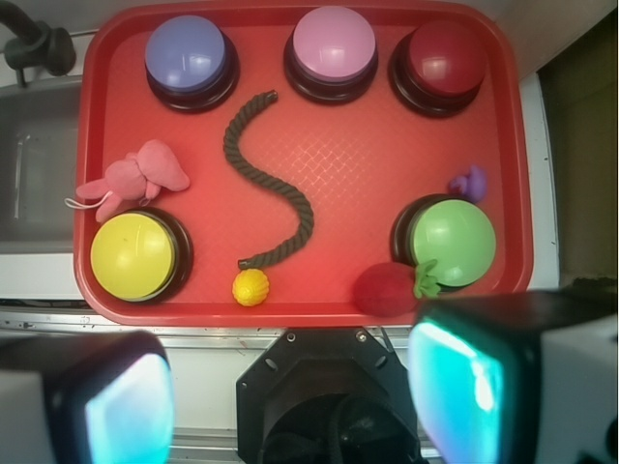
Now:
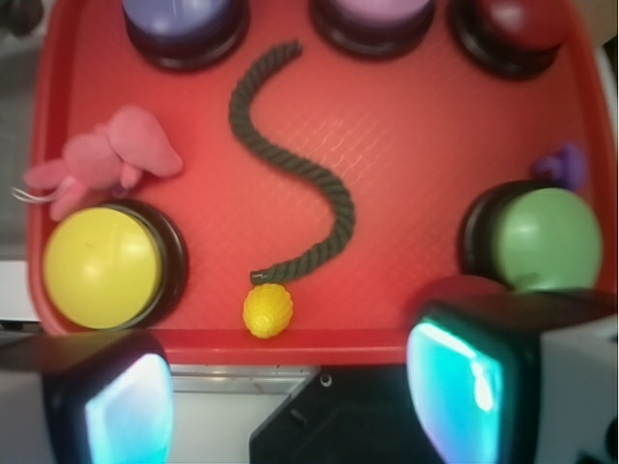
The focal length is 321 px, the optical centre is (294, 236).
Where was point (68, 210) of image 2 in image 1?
[107, 214]
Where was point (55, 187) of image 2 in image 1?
[100, 198]
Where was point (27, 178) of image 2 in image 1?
[78, 191]
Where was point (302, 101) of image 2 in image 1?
[277, 135]
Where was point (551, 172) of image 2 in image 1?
[460, 187]
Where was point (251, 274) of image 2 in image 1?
[239, 261]
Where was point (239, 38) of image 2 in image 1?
[231, 89]
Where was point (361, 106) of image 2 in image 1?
[320, 140]
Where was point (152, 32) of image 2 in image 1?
[166, 83]
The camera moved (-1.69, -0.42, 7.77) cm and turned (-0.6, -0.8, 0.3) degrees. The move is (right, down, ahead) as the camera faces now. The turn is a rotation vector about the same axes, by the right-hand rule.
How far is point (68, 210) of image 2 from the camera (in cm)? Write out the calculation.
In image 1: (107, 214)
Lens distortion: too large to triangulate
Depth ≈ 17.8 cm
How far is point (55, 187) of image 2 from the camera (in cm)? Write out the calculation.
In image 1: (100, 198)
Lens distortion: too large to triangulate
Depth ≈ 18.0 cm
